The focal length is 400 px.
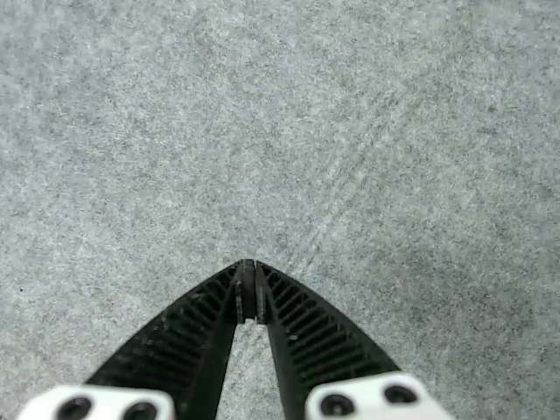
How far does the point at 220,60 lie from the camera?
243 mm

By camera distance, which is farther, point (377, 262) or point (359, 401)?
point (377, 262)

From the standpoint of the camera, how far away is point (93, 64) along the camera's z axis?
0.812 ft

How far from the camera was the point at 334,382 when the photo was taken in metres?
0.084

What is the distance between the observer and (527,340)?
22.3cm

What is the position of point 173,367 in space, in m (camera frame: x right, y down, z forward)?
(-0.021, 0.035, 0.087)

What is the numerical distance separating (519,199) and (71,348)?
0.277m

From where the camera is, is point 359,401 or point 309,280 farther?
point 309,280

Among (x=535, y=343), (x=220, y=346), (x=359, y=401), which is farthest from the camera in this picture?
(x=535, y=343)

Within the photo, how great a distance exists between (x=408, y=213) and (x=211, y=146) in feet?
0.403

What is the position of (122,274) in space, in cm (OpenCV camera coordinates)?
(-8.9, 4.1, 24.1)

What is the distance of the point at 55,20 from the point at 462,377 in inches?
12.72

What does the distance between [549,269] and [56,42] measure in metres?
0.323

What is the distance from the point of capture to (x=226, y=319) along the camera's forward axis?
0.110 meters

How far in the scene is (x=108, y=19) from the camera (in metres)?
0.247

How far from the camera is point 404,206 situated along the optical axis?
0.232m

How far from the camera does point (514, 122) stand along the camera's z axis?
23.0cm

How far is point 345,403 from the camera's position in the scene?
0.251ft

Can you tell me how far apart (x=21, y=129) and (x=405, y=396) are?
262 millimetres

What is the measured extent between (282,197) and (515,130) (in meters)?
0.139

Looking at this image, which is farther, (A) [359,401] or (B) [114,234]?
(B) [114,234]

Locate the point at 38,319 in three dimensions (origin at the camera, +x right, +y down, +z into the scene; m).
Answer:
(-0.141, 0.069, 0.243)

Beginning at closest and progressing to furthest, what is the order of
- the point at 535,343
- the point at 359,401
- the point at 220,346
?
the point at 359,401 → the point at 220,346 → the point at 535,343
